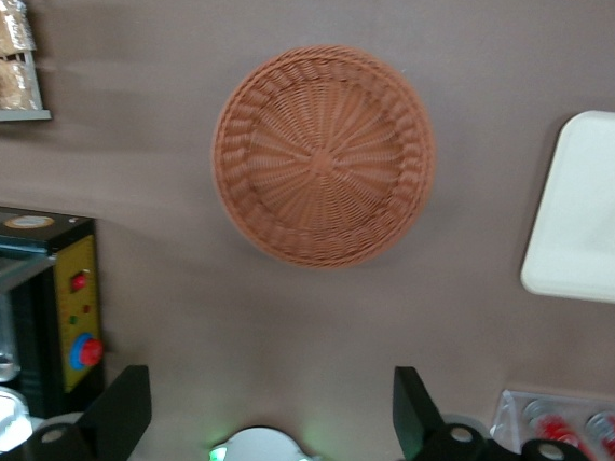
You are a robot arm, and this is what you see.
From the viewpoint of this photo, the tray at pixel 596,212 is 59.7 centimetres away.
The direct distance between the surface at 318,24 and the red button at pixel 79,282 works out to 51.1 centimetres.
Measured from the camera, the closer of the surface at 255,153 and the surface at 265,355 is the surface at 255,153.
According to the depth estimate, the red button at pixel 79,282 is 63.2 centimetres from the camera.
